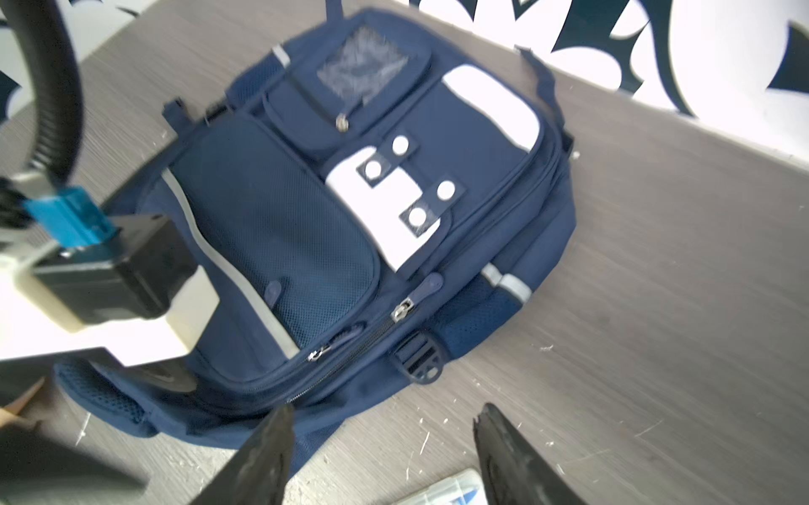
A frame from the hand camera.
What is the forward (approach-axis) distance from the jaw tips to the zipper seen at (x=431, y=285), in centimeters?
Around 12.8 centimeters forward.
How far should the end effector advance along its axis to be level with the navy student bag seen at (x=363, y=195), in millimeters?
The navy student bag seen at (x=363, y=195) is 190 millimeters ahead.
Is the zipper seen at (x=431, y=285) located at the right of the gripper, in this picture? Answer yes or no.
yes
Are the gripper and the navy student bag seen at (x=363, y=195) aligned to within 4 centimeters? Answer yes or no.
yes
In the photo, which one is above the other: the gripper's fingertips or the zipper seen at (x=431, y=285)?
The zipper seen at (x=431, y=285) appears above the gripper's fingertips in the photo.
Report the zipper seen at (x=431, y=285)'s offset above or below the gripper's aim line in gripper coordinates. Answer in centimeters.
The TCP, moving up or down in the gripper's own frame to center on the zipper seen at (x=431, y=285), needs to go 3.3 centimeters down.
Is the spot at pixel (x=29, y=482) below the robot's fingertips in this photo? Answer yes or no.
Yes.
